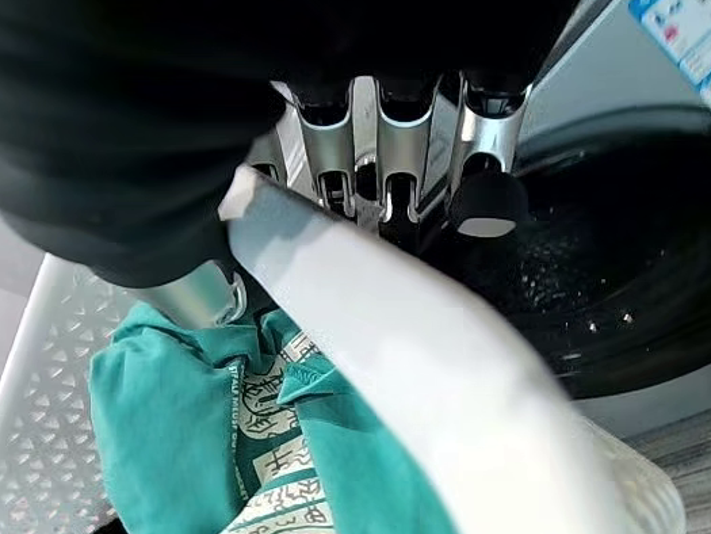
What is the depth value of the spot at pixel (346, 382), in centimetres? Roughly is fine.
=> About 14 cm.
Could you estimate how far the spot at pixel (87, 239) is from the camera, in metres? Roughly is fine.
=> About 0.06 m.
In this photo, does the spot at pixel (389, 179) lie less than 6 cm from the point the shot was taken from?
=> No.
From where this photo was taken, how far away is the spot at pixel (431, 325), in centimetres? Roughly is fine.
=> About 7 cm.
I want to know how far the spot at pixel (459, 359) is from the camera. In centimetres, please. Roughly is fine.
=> About 6 cm.
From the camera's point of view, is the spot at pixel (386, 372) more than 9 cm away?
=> No.
